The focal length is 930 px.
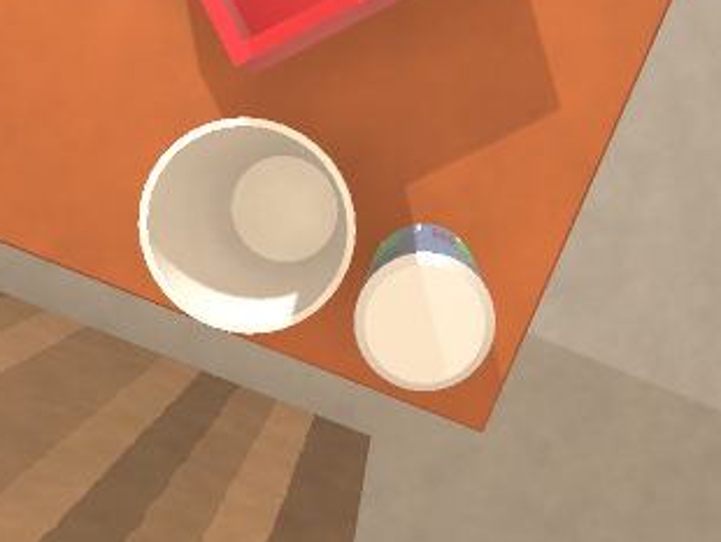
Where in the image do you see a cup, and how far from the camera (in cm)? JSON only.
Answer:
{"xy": [247, 224], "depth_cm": 47.4}

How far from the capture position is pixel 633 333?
1.351 metres

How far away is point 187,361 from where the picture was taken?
1.397 metres

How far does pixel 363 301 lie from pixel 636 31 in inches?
8.48

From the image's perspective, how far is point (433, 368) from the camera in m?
0.346

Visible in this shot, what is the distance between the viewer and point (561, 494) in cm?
139.0

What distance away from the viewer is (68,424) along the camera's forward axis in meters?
1.045

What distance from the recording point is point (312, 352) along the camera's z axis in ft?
1.592

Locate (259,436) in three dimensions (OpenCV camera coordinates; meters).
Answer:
(-0.131, 0.217, 1.225)

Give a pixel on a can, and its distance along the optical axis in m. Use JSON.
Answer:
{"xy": [424, 310], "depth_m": 0.343}

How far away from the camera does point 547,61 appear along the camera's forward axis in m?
0.458

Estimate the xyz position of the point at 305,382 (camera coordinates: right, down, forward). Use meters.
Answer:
(-0.080, 0.167, 1.391)

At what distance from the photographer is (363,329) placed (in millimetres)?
346
